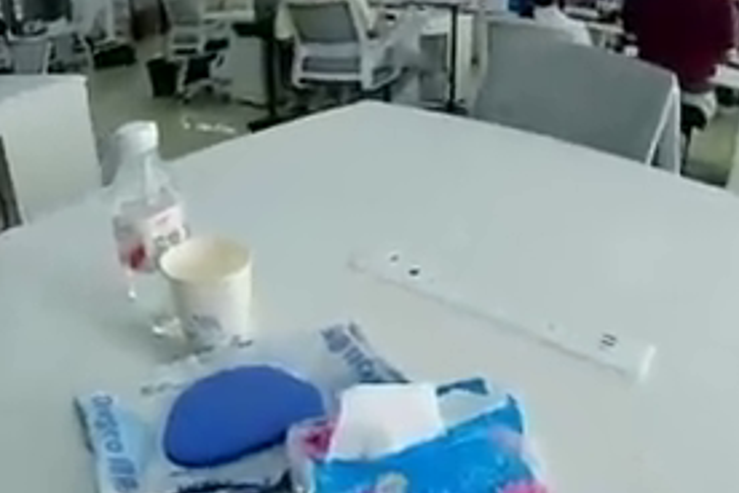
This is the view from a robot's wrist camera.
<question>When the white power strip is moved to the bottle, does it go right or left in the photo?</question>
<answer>Left</answer>
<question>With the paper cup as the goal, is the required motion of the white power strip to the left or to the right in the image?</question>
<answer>Left</answer>
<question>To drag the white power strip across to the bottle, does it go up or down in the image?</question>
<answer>Up</answer>
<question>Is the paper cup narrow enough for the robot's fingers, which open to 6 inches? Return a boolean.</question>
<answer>True</answer>
